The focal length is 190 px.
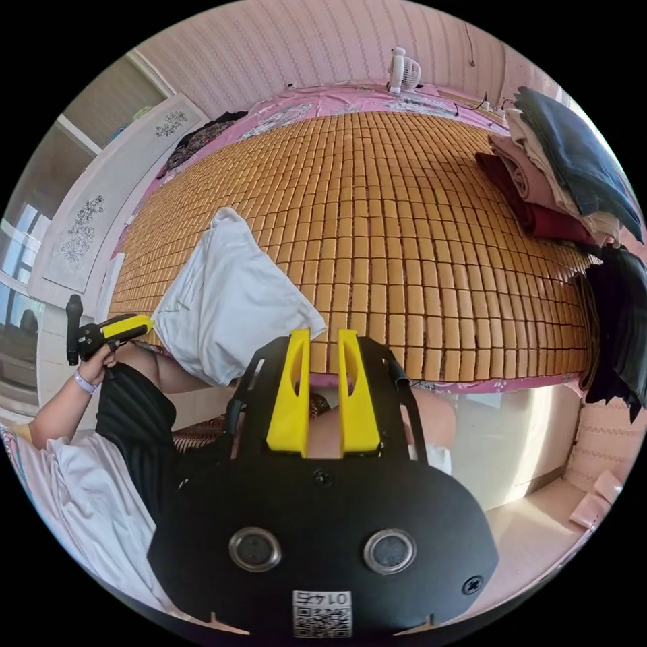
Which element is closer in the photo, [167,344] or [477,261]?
[477,261]

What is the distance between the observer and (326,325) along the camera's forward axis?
259mm

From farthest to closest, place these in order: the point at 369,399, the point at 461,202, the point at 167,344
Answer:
the point at 167,344 > the point at 461,202 > the point at 369,399

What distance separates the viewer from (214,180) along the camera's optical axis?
1.485ft

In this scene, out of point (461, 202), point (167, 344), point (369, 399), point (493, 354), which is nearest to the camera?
point (369, 399)

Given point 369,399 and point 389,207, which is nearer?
point 369,399

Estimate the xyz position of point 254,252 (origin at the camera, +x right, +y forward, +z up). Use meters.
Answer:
(-0.127, 0.311, 0.137)

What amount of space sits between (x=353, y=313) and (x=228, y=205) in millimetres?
419

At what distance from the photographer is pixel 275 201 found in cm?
34.0

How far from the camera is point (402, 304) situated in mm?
241

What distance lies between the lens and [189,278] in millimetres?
345

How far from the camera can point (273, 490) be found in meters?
0.040

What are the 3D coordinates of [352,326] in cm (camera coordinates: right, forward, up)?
(3.8, 25.0, 0.2)

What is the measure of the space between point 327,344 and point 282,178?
16.47 inches

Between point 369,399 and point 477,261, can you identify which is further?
point 477,261

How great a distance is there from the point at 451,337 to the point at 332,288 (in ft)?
0.591

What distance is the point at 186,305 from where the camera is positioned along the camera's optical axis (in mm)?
329

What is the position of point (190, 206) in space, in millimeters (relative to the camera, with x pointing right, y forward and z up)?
(-437, 445, 396)

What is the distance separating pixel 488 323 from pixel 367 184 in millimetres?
324

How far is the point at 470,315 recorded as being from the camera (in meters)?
0.216

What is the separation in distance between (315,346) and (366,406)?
190 mm

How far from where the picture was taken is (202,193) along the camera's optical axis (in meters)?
0.451

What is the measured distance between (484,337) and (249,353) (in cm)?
34.4
